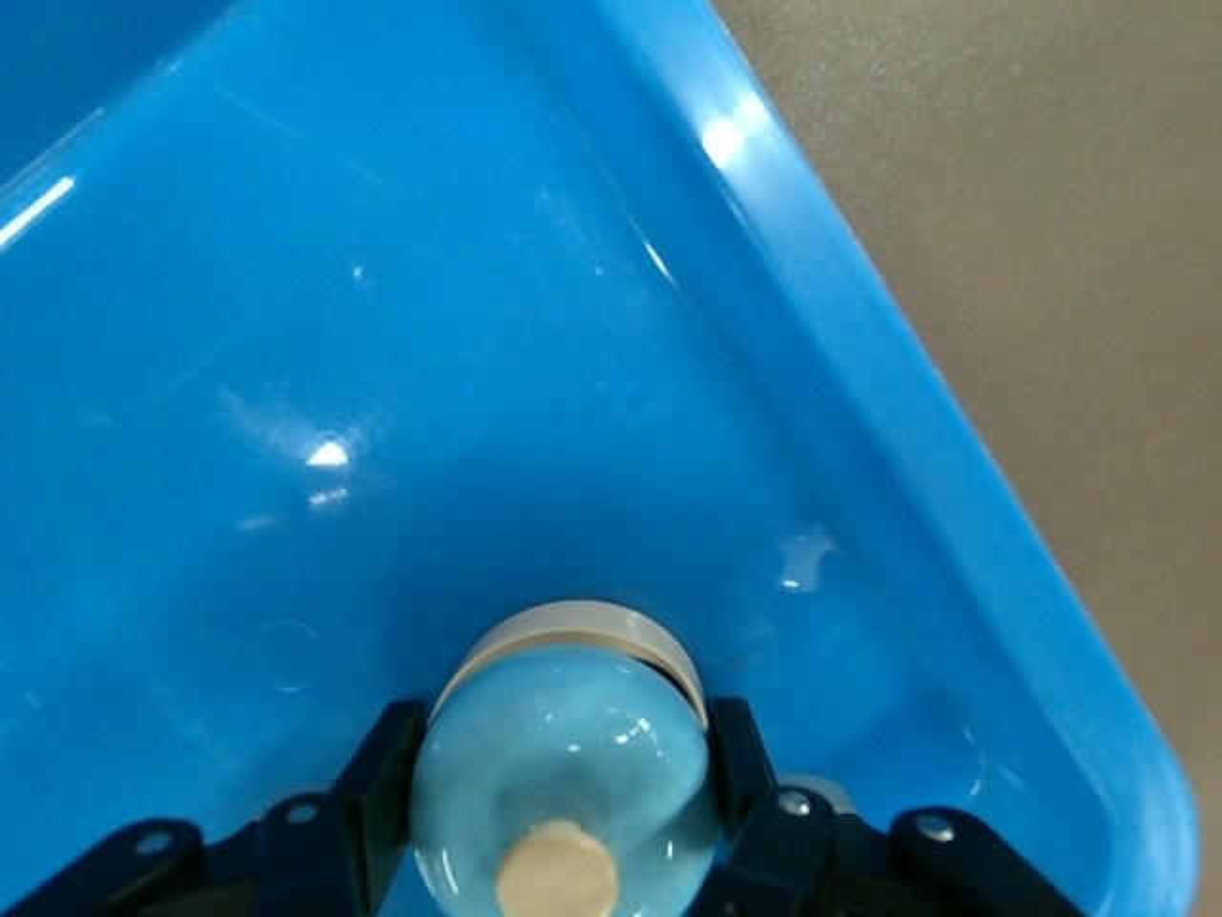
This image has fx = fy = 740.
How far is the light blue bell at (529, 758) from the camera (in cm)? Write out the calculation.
Actual span ~ 5.0 cm
Edge pixels: (419, 758), (709, 758)
Apparent span = 709 - 419 = 290 px
Depth = focal length * actual span / apparent span = 740 * 5.0 / 290 = 12.8 cm
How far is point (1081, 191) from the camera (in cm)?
14.2
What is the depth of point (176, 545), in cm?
15.5
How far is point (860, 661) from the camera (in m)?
0.15
